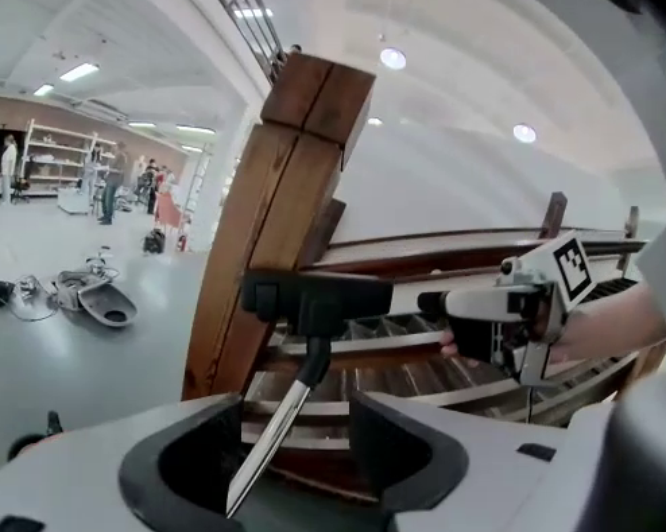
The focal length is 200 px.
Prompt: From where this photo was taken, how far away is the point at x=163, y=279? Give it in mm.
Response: It's roughly 1828 millimeters from the lens.

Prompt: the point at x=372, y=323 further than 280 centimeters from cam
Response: no

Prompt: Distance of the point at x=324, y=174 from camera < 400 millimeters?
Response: yes

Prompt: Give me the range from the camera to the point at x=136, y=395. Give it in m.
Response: The depth is 0.606 meters.

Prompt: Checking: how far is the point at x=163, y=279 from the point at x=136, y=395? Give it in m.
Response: Best guess: 1.621 meters.

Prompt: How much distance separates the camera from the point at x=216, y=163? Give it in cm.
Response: Maybe 265.6 centimeters.

